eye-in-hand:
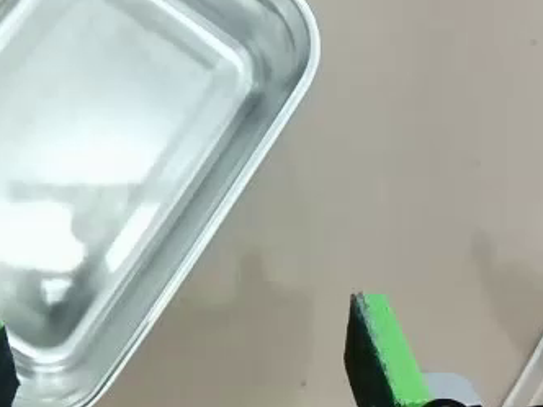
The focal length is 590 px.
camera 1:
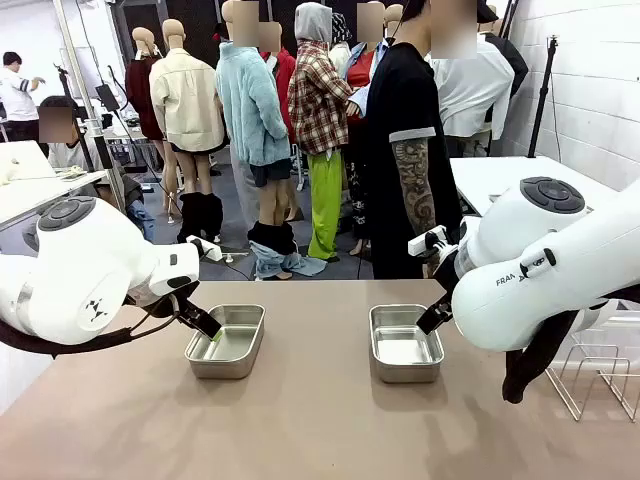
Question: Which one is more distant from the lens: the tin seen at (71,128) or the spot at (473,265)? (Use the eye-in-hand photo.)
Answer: spot at (473,265)

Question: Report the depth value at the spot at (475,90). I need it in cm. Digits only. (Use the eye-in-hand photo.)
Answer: 29.9

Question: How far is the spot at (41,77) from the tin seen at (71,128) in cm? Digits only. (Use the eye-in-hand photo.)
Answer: 2.6

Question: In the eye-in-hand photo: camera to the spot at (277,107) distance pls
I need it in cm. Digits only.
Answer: 24.4

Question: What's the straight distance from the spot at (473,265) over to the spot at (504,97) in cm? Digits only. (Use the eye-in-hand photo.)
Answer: 9.3

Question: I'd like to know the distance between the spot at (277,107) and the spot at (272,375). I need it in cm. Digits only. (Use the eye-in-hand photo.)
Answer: 11.6

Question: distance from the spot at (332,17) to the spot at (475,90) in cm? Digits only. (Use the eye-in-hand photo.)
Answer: 8.6

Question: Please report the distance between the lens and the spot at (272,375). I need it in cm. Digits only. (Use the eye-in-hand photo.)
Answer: 25.5

